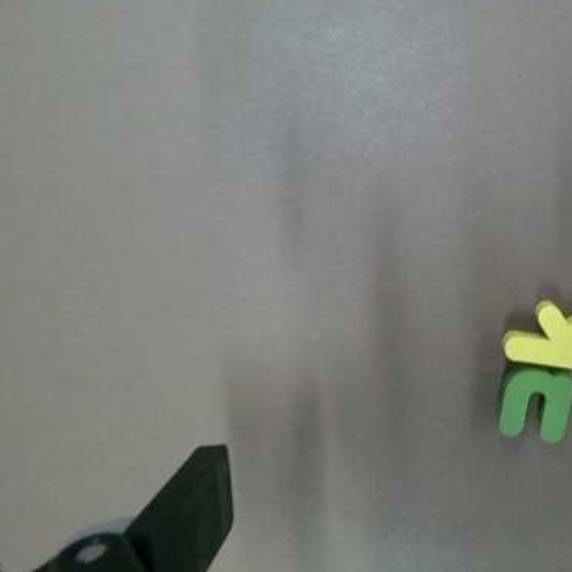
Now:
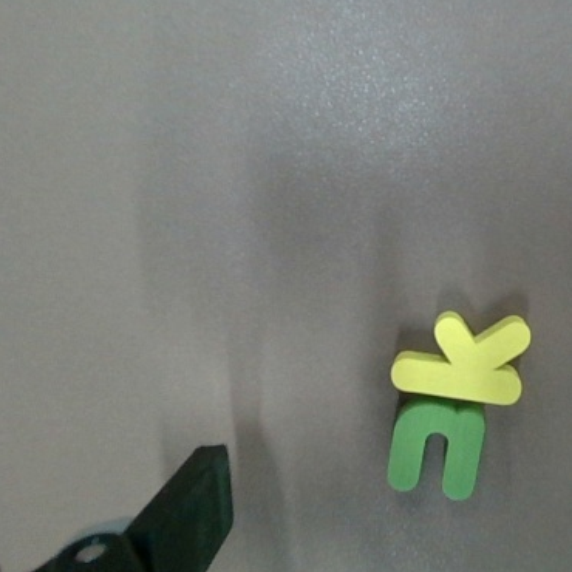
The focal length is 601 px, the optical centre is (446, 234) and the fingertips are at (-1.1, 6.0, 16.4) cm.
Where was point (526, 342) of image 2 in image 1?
out of view
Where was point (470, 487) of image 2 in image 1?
[562, 432]
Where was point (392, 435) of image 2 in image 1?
[503, 394]
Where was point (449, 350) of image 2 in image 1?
[548, 329]
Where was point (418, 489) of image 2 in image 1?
[522, 434]
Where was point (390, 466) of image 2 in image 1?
[501, 418]
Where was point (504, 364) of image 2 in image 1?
out of view
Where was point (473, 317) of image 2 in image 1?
[564, 304]
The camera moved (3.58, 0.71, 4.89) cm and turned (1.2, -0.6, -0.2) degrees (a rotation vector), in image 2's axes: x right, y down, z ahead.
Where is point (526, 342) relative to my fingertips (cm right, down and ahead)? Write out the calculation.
Match in image 1: out of view, so can't triangulate
Depth: about 15.1 cm
Right of the camera = (x - centre x) * depth / focal length = (526 - 446) * 15.1 / 601 = 2.0 cm
Down from the camera = (y - centre y) * depth / focal length = (342 - 234) * 15.1 / 601 = 2.7 cm
Offset = (right, down, depth) - fingertips = (2.0, 2.7, 15.1) - (-1.1, 6.0, 16.4) = (3.1, -3.3, -1.3) cm
Between the fingers? no
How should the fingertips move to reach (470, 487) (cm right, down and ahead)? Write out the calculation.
Match in image 1: (562, 432)
Lens distortion: small
Corrected for the turn = (562, 432) rotated by (-1.2, 0.6, 0.2) degrees = (569, 447)
Parallax in x = 569 - 470 = 99 px
Pixels from centre = 569 - 446 = 123 px
Depth = (focal length * move right - pixels from centre * move ahead) / parallax = (601 * 3.58 - 123 * 4.89) / 99 = (2151.58 - 601.47) / 99 = 1550.11 / 99 = 15.7 cm
Right of the camera = (x - centre x) * depth / focal length = (470 - 446) * 15.7 / 601 = 0.6 cm
Down from the camera = (y - centre y) * depth / focal length = (487 - 234) * 15.7 / 601 = 6.6 cm
Offset = (right, down, depth) - fingertips = (0.6, 6.6, 15.7) - (-1.1, 6.0, 16.4) = (1.7, 0.6, -0.7) cm
Between the fingers? yes
